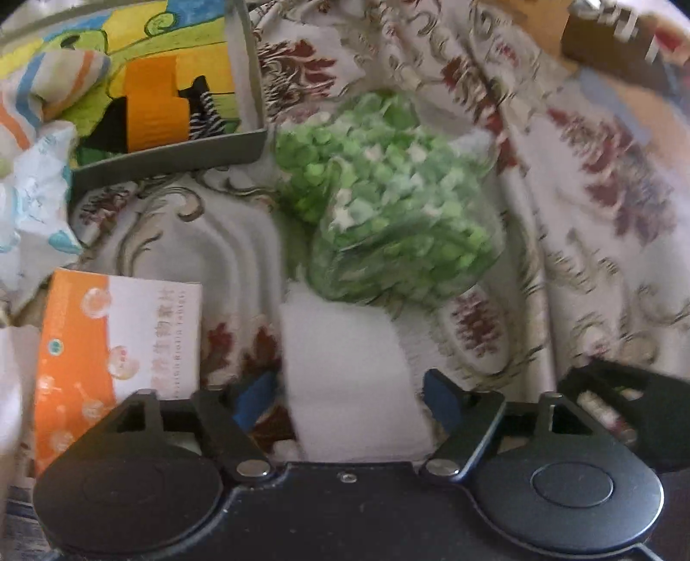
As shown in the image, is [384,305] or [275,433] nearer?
[275,433]

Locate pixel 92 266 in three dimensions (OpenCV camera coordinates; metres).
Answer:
(-0.145, -0.018, 0.140)

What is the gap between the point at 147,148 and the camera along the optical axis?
150mm

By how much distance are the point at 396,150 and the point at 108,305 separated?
0.166 metres

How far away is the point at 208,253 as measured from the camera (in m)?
0.162

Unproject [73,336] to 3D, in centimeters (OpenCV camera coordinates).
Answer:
(-11.3, 1.6, 9.5)

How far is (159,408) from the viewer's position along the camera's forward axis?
0.266 feet

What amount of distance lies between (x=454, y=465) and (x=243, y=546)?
0.045 meters

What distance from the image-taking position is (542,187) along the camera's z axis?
0.730 ft

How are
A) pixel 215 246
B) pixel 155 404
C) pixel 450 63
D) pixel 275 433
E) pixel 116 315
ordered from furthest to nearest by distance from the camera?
pixel 450 63, pixel 215 246, pixel 275 433, pixel 116 315, pixel 155 404

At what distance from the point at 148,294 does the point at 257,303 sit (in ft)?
0.193

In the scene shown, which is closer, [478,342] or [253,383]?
[253,383]

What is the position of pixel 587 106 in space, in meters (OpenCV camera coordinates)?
(0.282, -0.227, 0.250)

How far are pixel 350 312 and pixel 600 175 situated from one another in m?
0.273

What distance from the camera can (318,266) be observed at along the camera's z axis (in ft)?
0.513

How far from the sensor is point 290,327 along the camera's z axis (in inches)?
5.88

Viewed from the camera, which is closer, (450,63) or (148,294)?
(148,294)

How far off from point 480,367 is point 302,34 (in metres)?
0.375

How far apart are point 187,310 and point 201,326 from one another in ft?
0.083

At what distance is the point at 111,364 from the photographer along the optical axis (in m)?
0.101

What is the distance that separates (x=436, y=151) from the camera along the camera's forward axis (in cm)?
17.4

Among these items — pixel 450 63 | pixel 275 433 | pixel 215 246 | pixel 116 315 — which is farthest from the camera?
pixel 450 63

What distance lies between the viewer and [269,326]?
0.161m
